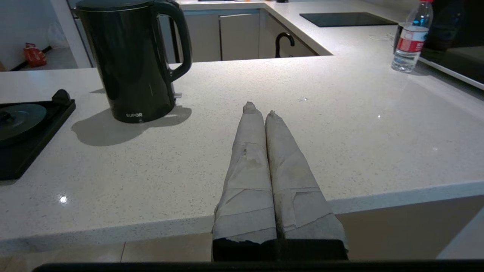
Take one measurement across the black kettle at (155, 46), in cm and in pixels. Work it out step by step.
Real size ≈ 18.7 cm
Edges: (97, 68), (189, 34)
Size in the image = √((189 − 97)² + (68 − 34)²) = 98 px
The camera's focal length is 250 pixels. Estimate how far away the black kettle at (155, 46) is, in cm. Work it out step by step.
Depth = focal length × real size / size in the image = 250 × 18.7 / 98 = 47.7 cm
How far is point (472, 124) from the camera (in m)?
0.511
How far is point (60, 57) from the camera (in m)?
3.287
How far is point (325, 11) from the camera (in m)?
1.446
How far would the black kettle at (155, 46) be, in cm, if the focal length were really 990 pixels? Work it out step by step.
Depth = focal length × real size / size in the image = 990 × 18.7 / 98 = 188.9 cm
